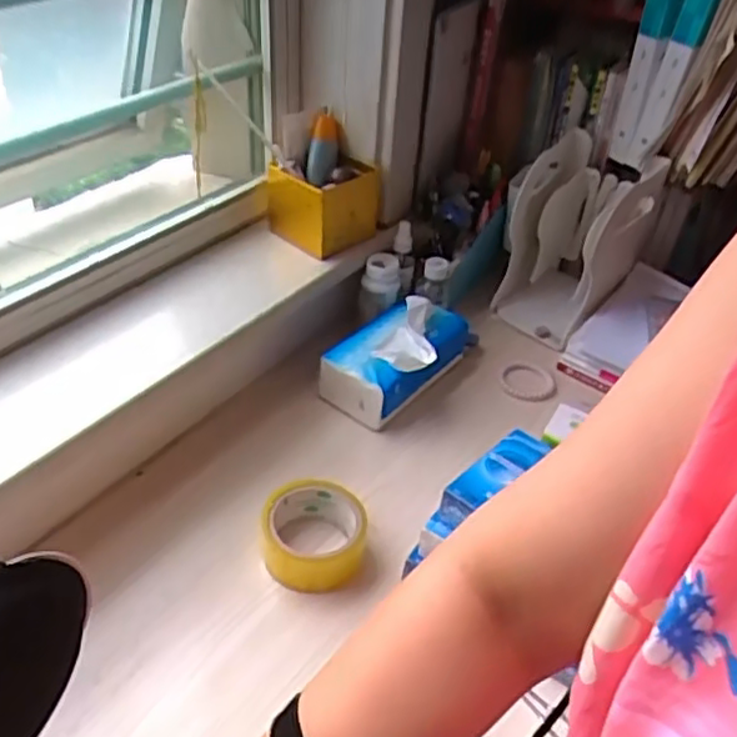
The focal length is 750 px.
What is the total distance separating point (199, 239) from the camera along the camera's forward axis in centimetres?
91.5

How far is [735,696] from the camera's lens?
0.255 metres

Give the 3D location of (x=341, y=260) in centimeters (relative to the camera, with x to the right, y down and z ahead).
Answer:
(-3.3, -13.3, 92.8)

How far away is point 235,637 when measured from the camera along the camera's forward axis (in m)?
0.657

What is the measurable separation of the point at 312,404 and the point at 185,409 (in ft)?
0.522

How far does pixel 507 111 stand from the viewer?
1.068 metres

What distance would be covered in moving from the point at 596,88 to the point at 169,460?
73.5cm

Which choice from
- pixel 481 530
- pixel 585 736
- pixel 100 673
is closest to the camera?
pixel 585 736

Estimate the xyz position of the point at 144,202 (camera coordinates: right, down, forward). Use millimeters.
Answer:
(-348, -257, 1166)

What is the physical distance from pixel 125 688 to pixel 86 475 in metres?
0.208

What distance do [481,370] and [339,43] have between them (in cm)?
43.9

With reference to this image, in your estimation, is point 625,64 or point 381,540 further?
point 625,64

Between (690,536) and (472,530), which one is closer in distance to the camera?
(690,536)

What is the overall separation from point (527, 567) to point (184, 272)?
639 millimetres

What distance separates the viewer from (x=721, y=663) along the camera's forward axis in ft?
0.862

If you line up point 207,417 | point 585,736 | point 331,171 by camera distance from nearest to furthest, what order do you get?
point 585,736 < point 207,417 < point 331,171

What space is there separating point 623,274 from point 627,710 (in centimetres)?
88.9

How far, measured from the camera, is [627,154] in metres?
1.009

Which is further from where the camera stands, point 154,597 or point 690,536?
point 154,597

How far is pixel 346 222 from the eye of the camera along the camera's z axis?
3.141ft

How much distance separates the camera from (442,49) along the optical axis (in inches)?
36.98

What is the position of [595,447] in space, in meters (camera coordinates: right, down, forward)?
(0.098, 0.034, 0.324)

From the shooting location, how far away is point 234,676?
2.051 ft
